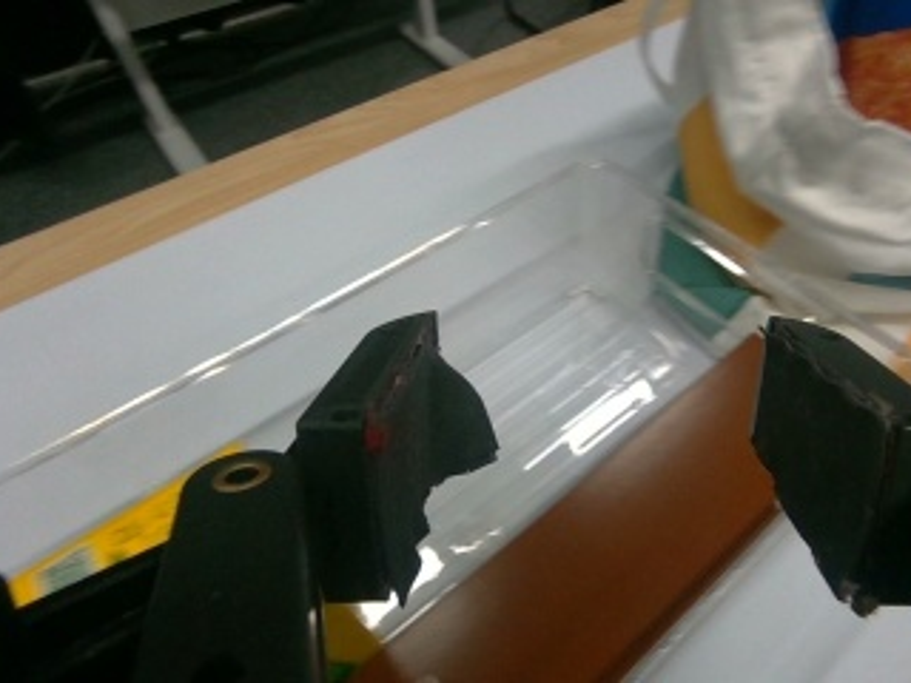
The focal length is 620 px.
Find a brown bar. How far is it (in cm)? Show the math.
Location: (567, 607)
Edges: (554, 506), (661, 632)
Span in the image = sqrt((661 - 554)^2 + (632 - 506)^2) = 165 px
Actual span: about 4.5 cm
Depth = focal length * actual span / span in the image = 620 * 4.5 / 165 = 16.9 cm
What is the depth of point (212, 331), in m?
0.312
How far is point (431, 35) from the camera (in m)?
1.778
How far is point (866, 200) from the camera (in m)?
0.229
